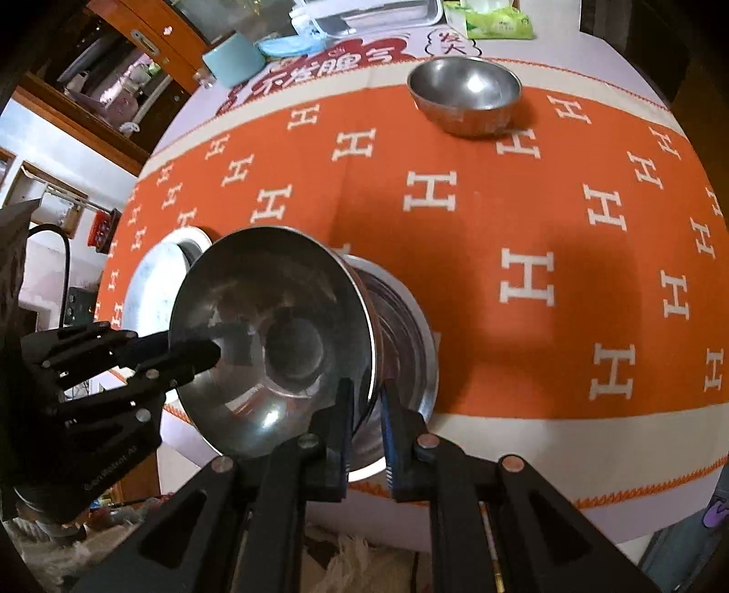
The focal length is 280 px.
(1) Check whether the distance from the camera to the point at (402, 235) is below 100 millimetres. Answer yes or no.
Solution: no
(2) For this image, determine the depth of the point at (185, 434). In millimeters, please.
Solution: 260 millimetres
(3) what depth is the point at (531, 278) at
In millimeters, please.
Solution: 188 millimetres
(4) which one closer to camera, the point at (279, 462) or the point at (541, 329)?
Solution: the point at (279, 462)
(5) Find which of the point at (259, 340) and the point at (217, 265) lies farther from the camera.
Solution: the point at (259, 340)
(6) Please determine how far apart the point at (402, 235) and the point at (217, 265) are. In millimeters, please.
Solution: 148 millimetres
(7) distance from the point at (259, 340) to the point at (185, 434) (millimeters)?
Solution: 213 millimetres
